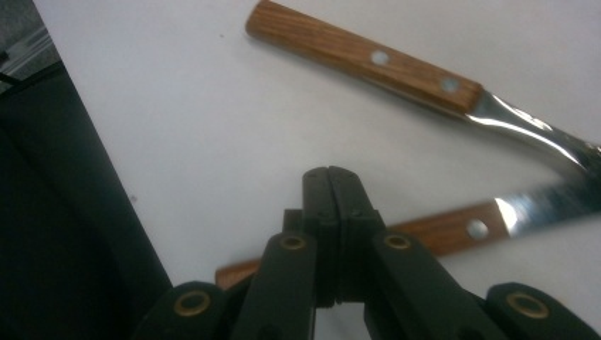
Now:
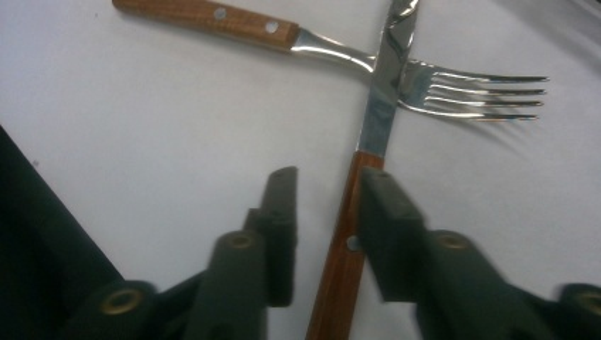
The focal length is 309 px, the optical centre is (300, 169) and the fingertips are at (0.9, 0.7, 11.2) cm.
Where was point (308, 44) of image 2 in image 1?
[495, 116]
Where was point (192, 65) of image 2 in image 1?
[328, 112]
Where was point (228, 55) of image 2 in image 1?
[376, 107]
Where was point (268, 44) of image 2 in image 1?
[436, 105]
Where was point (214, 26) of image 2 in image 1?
[370, 72]
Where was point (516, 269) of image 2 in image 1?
out of view
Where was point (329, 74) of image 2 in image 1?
[508, 152]
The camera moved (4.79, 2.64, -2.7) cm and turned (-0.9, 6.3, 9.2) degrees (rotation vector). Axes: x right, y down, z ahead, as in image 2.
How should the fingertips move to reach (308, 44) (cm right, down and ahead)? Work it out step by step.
Match in image 1: (495, 116)
Lens distortion: small
Corrected for the turn = (495, 116) rotated by (0.9, -6.3, -9.2) degrees = (441, 88)
Disparity in x = 441 - 308 = 133 px
Pixels from centre = 441 - 300 = 141 px
Depth = (focal length * move right - pixels from centre * move ahead) / disparity = (309 * 4.79 - 141 * (-2.7)) / 133 = (1480.11 - (-380.7)) / 133 = 1860.81 / 133 = 14.0 cm
Right of the camera = (x - centre x) * depth / focal length = (308 - 300) * 14.0 / 309 = 0.4 cm
Down from the camera = (y - centre y) * depth / focal length = (44 - 169) * 14.0 / 309 = -5.7 cm
From the fingertips = (right, down, depth) - fingertips = (0.4, -5.7, 14.0) - (0.9, 0.7, 11.2) = (-0.5, -6.4, 2.8) cm
Between the fingers? no
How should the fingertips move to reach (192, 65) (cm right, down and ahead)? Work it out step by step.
Match in image 1: (328, 112)
Lens distortion: small
Corrected for the turn = (328, 112) rotated by (0.9, -6.3, -9.2) degrees = (284, 106)
Disparity in x = 284 - 192 = 92 px
Pixels from centre = 284 - 300 = -16 px
Depth = (focal length * move right - pixels from centre * move ahead) / disparity = (309 * 4.79 - (-16) * (-2.7)) / 92 = (1480.11 - 43.2) / 92 = 1436.91 / 92 = 15.6 cm
Right of the camera = (x - centre x) * depth / focal length = (192 - 300) * 15.6 / 309 = -5.5 cm
Down from the camera = (y - centre y) * depth / focal length = (65 - 169) * 15.6 / 309 = -5.3 cm
From the fingertips = (right, down, depth) - fingertips = (-5.5, -5.3, 15.6) - (0.9, 0.7, 11.2) = (-6.4, -6.0, 4.4) cm
Between the fingers? no
